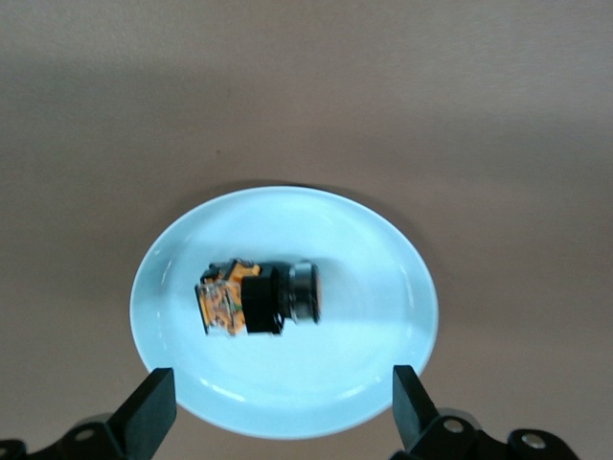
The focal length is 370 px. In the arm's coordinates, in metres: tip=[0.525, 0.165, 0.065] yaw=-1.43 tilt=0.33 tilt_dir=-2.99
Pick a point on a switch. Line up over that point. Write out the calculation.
Switch: at (257, 297)
Where the gripper would land: (290, 312)
Error right in the image ≈ -0.018 m
Error up in the image ≈ 0.011 m
Image right, in the arm's axes = (cos(yaw), sin(yaw)) = (cos(-1.43), sin(-1.43)) = (0.140, -0.990)
Image up, in the arm's axes = (-sin(yaw), cos(yaw)) = (0.990, 0.140)
Move = error right * image right + error up * image up = -0.018 * (0.140, -0.990) + 0.011 * (0.990, 0.140) = (0.008, 0.019) m
New position = tip + move = (0.525, 0.165) + (0.008, 0.019) = (0.533, 0.184) m
Length of the move = sqrt(0.008^2 + 0.019^2) = 0.021 m
Lined up before the move (within 0.02 m)? 0.021 >= 0.02, so no
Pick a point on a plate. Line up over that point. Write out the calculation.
Plate: at (383, 287)
Where the gripper would land: (290, 312)
Error right in the image ≈ 0.058 m
Error up in the image ≈ -0.003 m
Image right, in the arm's axes = (cos(yaw), sin(yaw)) = (cos(-1.43), sin(-1.43)) = (0.140, -0.990)
Image up, in the arm's axes = (-sin(yaw), cos(yaw)) = (0.990, 0.140)
Move = error right * image right + error up * image up = 0.058 * (0.140, -0.990) + (-0.003) * (0.990, 0.140) = (0.005, -0.058) m
New position = tip + move = (0.525, 0.165) + (0.005, -0.058) = (0.530, 0.107) m
Length of the move = sqrt(0.005^2 + (-0.058)^2) = 0.058 m
Lined up before the move (within 0.02 m)? 0.058 >= 0.02, so no
